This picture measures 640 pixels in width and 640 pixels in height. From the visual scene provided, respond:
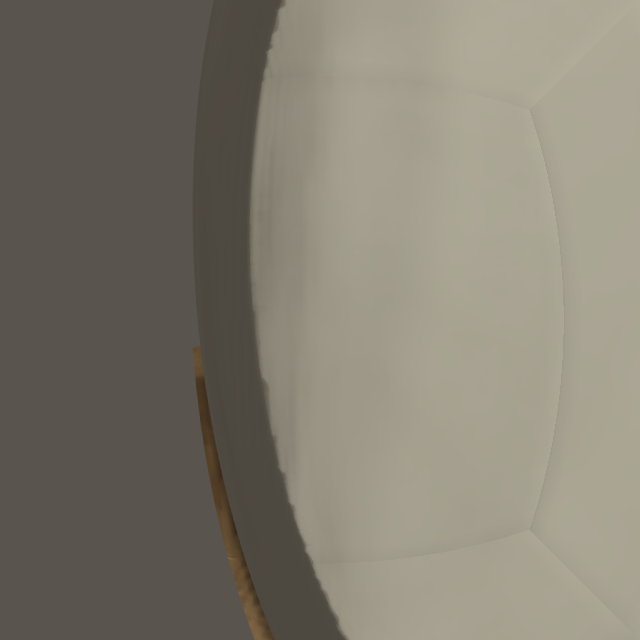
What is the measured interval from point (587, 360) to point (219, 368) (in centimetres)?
10.6

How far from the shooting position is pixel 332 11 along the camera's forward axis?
0.177 meters

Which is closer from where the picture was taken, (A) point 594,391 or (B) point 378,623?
(A) point 594,391

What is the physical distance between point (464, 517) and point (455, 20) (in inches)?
9.47

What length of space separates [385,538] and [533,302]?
0.661 feet

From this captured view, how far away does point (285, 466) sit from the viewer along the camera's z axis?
463mm

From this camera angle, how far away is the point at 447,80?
0.340 feet

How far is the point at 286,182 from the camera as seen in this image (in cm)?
32.2

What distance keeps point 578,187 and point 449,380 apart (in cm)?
9.8

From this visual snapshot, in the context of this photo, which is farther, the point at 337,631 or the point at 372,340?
the point at 372,340

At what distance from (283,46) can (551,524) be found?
0.512 metres

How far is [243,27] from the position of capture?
0.068 ft

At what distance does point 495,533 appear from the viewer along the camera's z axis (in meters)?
0.102

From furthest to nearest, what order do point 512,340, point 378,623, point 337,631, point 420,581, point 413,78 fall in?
1. point 378,623
2. point 420,581
3. point 413,78
4. point 512,340
5. point 337,631

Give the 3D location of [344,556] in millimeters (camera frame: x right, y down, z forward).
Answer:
(27, 258, 270)

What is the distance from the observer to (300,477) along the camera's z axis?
38.7cm

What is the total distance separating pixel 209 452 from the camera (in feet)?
7.249

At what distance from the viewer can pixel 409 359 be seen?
0.161 metres

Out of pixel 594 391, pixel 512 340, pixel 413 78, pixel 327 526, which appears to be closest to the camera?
pixel 594 391

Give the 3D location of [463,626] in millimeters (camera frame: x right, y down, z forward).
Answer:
(87, 186, 107)

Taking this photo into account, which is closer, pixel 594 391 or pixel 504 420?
pixel 594 391

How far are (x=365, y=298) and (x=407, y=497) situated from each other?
131 millimetres

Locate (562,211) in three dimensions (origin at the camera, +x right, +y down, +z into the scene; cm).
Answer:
(7.8, -3.5, 7.4)
